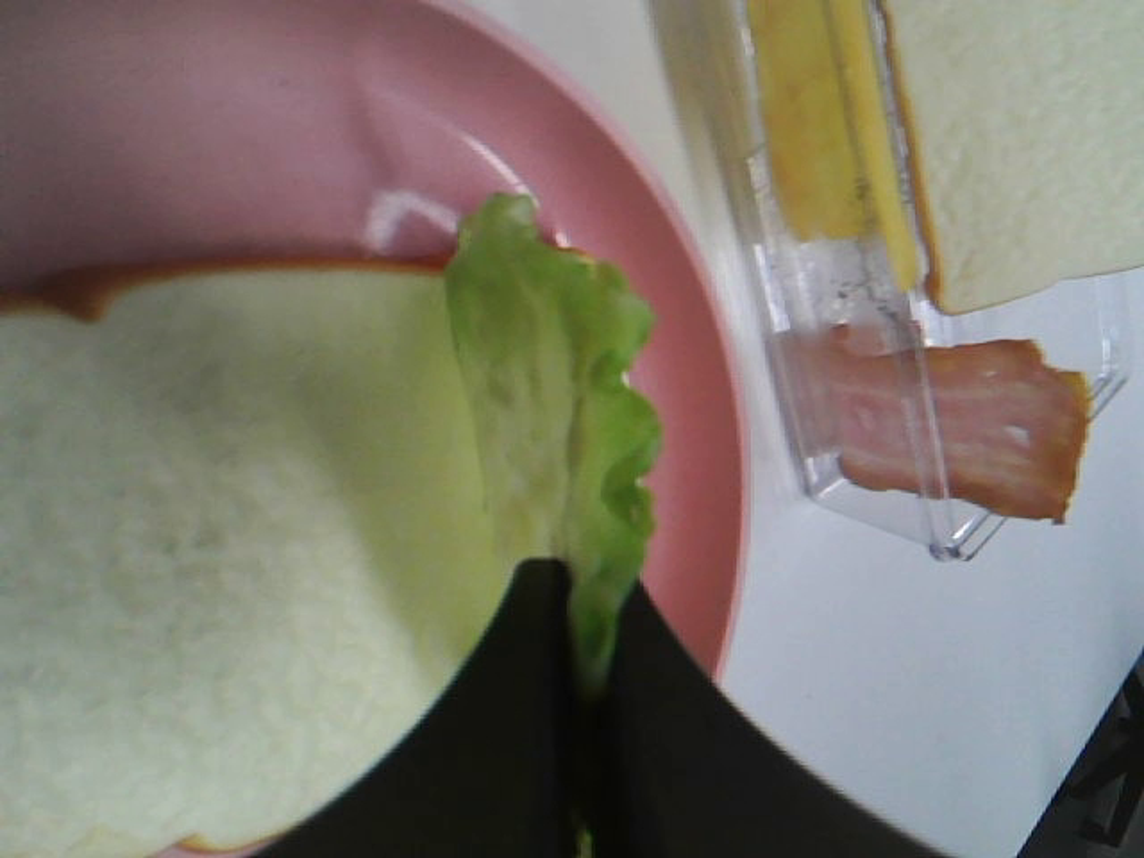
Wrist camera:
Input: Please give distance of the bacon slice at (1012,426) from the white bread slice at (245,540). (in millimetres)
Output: roughly 174 millimeters
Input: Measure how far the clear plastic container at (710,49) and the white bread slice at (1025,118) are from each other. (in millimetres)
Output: roughly 106 millimeters
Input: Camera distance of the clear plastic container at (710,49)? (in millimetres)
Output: roughly 240 millimeters
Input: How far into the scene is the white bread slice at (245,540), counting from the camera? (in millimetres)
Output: roughly 143 millimeters
